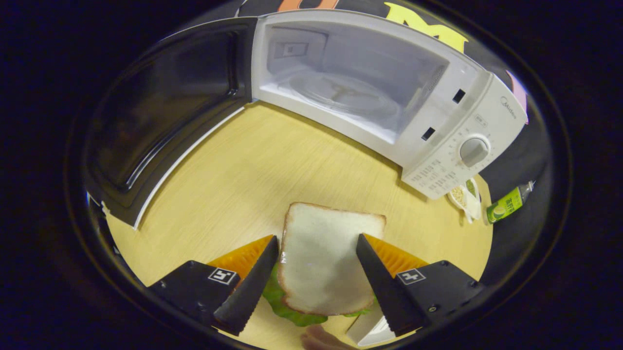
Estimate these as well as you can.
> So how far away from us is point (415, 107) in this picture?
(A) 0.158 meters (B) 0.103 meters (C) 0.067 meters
A
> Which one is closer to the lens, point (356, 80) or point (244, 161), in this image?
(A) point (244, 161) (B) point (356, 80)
A
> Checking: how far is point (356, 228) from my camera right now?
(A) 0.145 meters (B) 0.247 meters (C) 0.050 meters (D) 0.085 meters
A
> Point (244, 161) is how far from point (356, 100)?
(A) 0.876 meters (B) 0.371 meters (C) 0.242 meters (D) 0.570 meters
C
